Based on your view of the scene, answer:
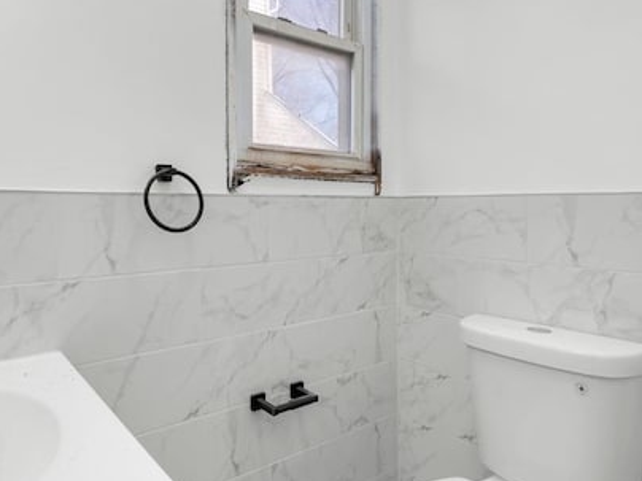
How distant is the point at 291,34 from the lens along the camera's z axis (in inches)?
58.5

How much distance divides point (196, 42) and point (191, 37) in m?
0.02

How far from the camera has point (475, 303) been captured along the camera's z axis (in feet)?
5.41

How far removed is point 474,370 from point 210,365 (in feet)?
2.56

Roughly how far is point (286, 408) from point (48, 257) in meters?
0.80

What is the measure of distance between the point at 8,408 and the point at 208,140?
31.3 inches

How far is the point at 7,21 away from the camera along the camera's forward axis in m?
0.89

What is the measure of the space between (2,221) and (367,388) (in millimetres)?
1326

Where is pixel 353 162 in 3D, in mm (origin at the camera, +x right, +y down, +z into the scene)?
(109, -288, 1703)

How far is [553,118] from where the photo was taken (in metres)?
1.46

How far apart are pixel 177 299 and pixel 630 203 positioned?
122 cm

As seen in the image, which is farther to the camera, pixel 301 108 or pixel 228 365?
pixel 301 108

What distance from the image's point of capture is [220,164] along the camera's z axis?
1278mm

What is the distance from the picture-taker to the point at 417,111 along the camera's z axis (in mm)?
1761

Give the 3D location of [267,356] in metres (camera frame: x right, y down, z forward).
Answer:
(-0.17, 0.35, 1.43)

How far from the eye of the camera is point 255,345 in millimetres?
1396

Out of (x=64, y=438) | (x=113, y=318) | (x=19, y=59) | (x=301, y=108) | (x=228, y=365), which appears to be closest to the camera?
(x=64, y=438)

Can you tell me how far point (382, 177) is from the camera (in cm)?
176

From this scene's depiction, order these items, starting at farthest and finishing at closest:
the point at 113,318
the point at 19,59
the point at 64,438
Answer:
the point at 113,318 > the point at 19,59 > the point at 64,438

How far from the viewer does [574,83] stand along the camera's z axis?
141cm

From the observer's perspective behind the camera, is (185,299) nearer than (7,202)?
No

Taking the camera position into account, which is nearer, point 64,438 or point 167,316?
point 64,438

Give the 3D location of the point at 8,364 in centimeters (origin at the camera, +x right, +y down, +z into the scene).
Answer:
(-66, 27, 91)
